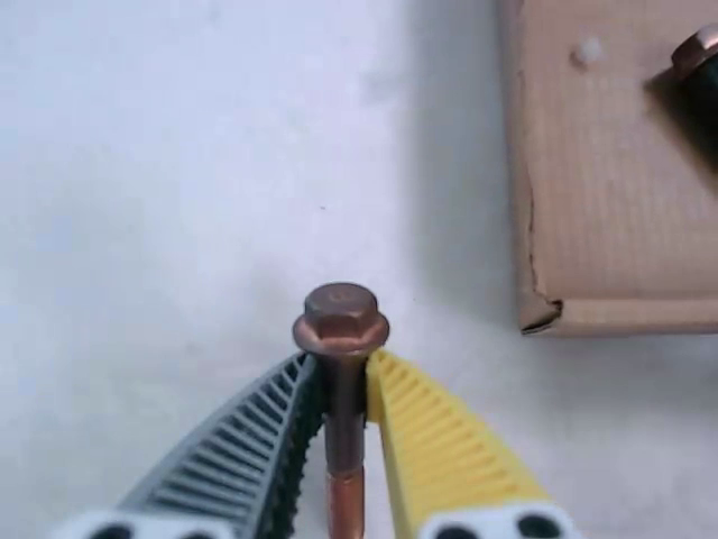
Query: Out of the cardboard box seen at column 606, row 202 and the bolt seen at column 340, row 327, which is closer in? Format: JSON
Result: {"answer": "bolt"}
Query: How far is the bolt seen at column 340, row 327 away from the cardboard box seen at column 606, row 202 (cm)? A rough figure will do. Format: JSON
Result: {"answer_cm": 12}
Query: Give an estimate of the distance between the worktop seen at column 168, row 168 and the point at column 49, row 519. Answer in cm. A rough figure will do. Format: JSON
Result: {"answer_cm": 13}
Query: Tell me whether the point at column 342, row 408 is closer to the camera than the point at column 20, row 203. Format: JSON
Result: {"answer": true}
Query: how far is it the point at column 88, row 67 to the point at column 211, row 104
Answer in cm. A rough figure will do. Format: JSON
Result: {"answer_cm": 6}
